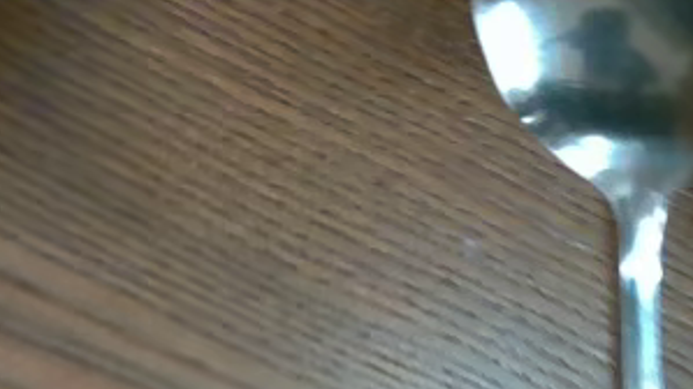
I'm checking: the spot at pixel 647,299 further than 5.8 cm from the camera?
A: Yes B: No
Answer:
A
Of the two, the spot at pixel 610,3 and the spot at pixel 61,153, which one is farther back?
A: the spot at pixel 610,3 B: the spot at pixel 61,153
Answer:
B
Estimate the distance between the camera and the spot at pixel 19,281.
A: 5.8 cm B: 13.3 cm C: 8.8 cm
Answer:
B
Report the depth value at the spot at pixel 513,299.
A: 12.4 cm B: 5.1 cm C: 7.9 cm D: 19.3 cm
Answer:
A
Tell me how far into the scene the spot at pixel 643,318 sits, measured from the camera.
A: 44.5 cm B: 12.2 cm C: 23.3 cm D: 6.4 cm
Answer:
B
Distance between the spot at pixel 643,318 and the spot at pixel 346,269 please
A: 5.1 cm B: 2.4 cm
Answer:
A
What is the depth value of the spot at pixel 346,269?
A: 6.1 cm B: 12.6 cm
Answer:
B
